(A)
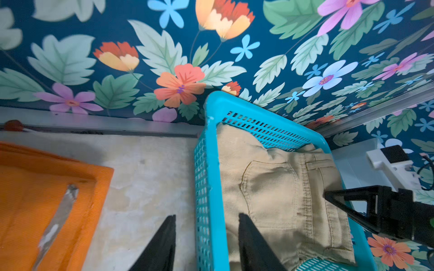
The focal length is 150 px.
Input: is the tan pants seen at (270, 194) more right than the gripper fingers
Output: Yes
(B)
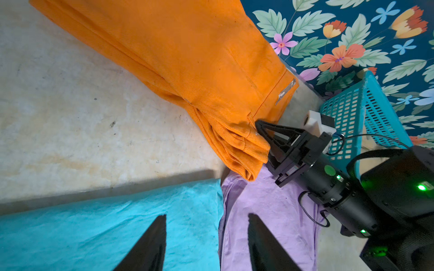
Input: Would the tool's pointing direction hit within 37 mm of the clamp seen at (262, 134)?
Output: No
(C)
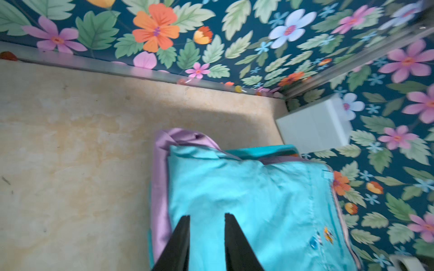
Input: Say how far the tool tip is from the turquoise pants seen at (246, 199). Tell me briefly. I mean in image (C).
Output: Something like 107 mm.
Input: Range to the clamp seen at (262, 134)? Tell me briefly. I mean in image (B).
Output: 248 mm, roughly.
